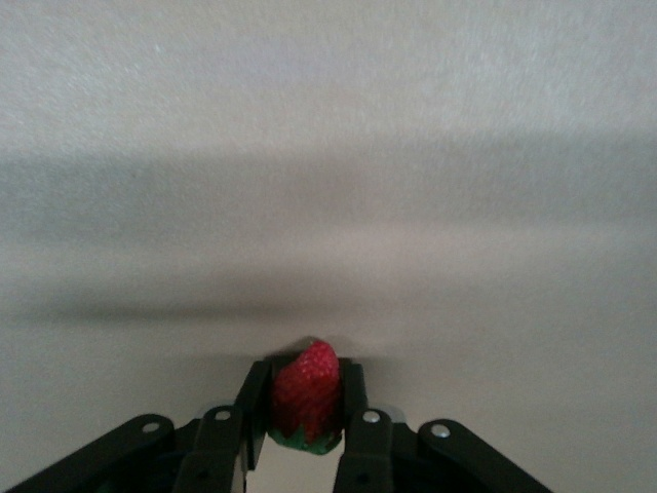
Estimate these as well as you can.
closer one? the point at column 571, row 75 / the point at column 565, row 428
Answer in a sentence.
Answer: Weighing the point at column 571, row 75 against the point at column 565, row 428 for camera distance, the nearer is the point at column 571, row 75.
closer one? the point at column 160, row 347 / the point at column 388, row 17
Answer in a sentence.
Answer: Weighing the point at column 160, row 347 against the point at column 388, row 17 for camera distance, the nearer is the point at column 388, row 17.
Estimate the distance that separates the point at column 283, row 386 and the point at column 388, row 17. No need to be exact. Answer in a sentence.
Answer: The vector from the point at column 283, row 386 to the point at column 388, row 17 has a length of 126 millimetres.
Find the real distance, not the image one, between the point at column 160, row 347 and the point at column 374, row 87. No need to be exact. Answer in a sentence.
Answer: The Euclidean distance from the point at column 160, row 347 to the point at column 374, row 87 measures 124 millimetres.
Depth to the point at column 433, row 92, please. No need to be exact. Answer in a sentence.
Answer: The distance between the lens and the point at column 433, row 92 is 130 millimetres.
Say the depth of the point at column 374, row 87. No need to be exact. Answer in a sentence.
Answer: In camera coordinates, the point at column 374, row 87 has a depth of 129 millimetres.
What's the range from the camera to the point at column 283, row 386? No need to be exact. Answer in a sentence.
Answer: The distance from the camera to the point at column 283, row 386 is 140 millimetres.
